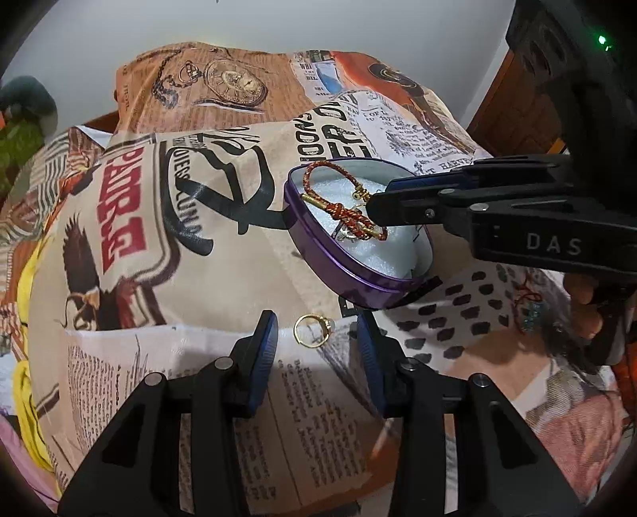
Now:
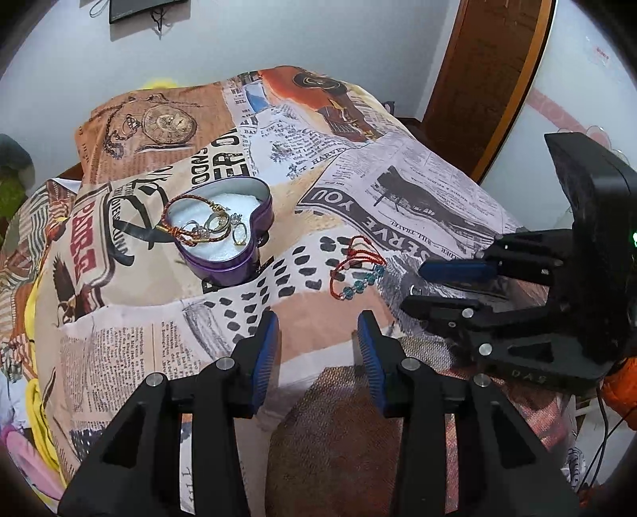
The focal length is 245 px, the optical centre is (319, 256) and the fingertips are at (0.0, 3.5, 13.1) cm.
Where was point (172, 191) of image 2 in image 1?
[273, 156]
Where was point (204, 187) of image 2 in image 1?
[331, 161]
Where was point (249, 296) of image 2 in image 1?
[408, 326]
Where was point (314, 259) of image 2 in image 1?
[497, 289]
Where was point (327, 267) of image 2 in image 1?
[508, 300]
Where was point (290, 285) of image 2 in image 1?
[484, 321]
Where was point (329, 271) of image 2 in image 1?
[510, 305]
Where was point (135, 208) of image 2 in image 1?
[214, 167]
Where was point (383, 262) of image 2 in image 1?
[541, 299]
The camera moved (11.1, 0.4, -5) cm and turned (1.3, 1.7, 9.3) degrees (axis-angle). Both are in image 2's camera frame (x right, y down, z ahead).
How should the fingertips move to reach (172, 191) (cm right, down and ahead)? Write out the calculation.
In image 1: (273, 156)
Lens distortion: too large to triangulate
Depth ≈ 23.3 cm
Right of the camera ≈ -16.6 cm
Down from the camera ≈ -7.3 cm
Offset = (right, down, depth) - fingertips = (-16.6, -7.3, 23.3) - (0.0, 3.5, 13.1) = (-16.6, -10.8, 10.2) cm
If I closed now, would that point be between the fingertips? no
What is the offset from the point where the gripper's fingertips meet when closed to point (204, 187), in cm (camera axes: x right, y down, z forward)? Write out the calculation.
In image 1: (331, 161)
Lens distortion: too large to triangulate
Depth ≈ 21.2 cm
Right of the camera ≈ -11.2 cm
Down from the camera ≈ -6.7 cm
Offset = (right, down, depth) - fingertips = (-11.2, -6.7, 21.2) - (0.0, 3.5, 13.1) = (-11.2, -10.2, 8.1) cm
If I closed now, would that point be between the fingertips? no
